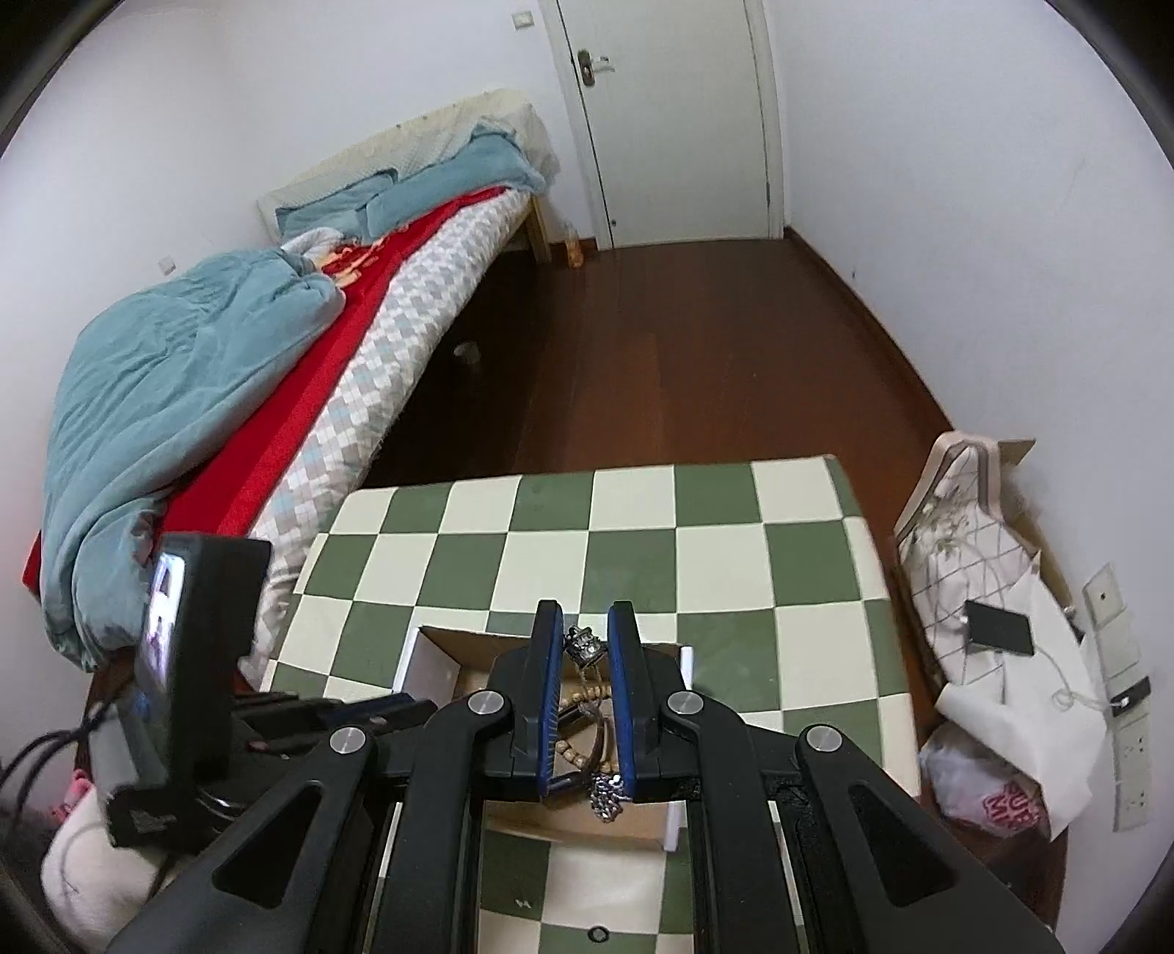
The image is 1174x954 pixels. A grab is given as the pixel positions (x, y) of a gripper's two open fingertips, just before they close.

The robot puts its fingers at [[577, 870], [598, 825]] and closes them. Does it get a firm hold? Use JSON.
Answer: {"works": false, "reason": "misses"}

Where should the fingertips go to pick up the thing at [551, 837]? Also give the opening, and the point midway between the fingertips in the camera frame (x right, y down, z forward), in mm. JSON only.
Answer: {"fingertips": [[525, 850], [536, 811]], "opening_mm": 29, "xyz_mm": [-34, 209, 228]}

